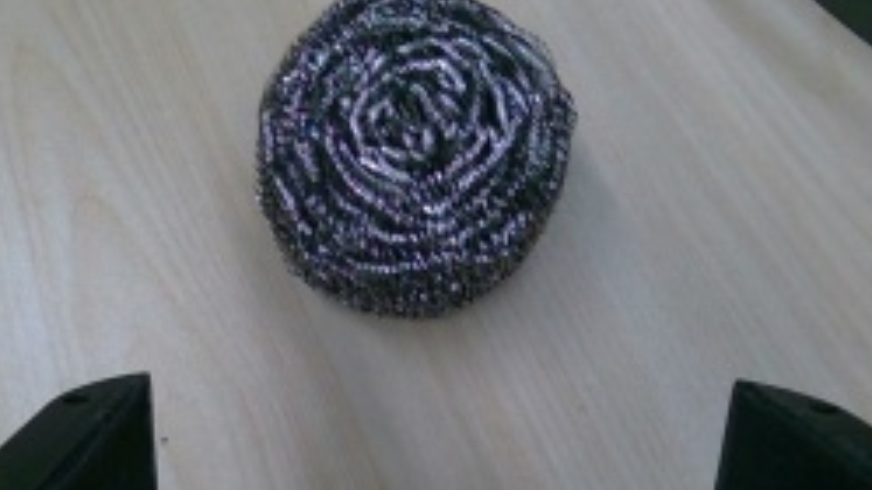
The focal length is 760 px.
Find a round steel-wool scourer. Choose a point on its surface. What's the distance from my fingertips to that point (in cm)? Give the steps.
Where the fingertips would meet: pixel (419, 404), depth ≈ 11.2 cm
Round steel-wool scourer: pixel (414, 117), depth ≈ 13.1 cm
Forward = object depth - fingertip depth = 13.1 - 11.2 = 1.9 cm
Right of the fingertips ≈ 0.1 cm
Down from the fingertips ≈ -4.8 cm
Straight-line distance = sqrt(forward^2 + right^2 + down^2) = sqrt(1.9^2 + 0.1^2 + (-4.8)^2) = 5.2 cm
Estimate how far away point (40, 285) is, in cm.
16.9
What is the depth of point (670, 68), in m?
0.173
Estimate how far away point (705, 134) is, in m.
0.169
